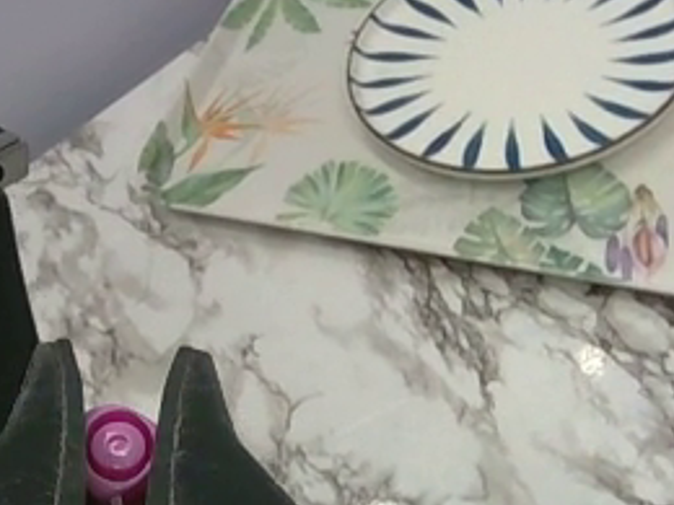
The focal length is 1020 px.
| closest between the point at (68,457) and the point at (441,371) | the point at (68,457) |
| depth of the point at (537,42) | 25.2 inches |
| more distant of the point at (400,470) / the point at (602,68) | the point at (602,68) |
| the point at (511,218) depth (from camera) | 22.8 inches |
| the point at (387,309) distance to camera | 22.4 inches |
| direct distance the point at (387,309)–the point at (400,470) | 3.8 inches |
